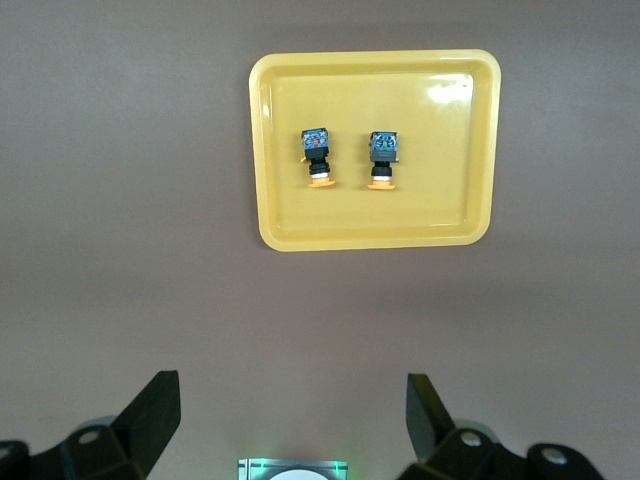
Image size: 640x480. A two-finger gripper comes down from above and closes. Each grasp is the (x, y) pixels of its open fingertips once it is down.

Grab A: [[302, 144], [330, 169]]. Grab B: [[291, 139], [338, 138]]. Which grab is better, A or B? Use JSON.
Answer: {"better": "B", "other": "finger_hits_object"}

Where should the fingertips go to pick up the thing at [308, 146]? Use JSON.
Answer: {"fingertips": [[298, 159], [335, 155]]}

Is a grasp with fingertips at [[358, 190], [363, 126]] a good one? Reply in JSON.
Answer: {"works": false, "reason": "slips"}

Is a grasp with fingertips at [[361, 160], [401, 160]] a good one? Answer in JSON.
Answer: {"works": true}

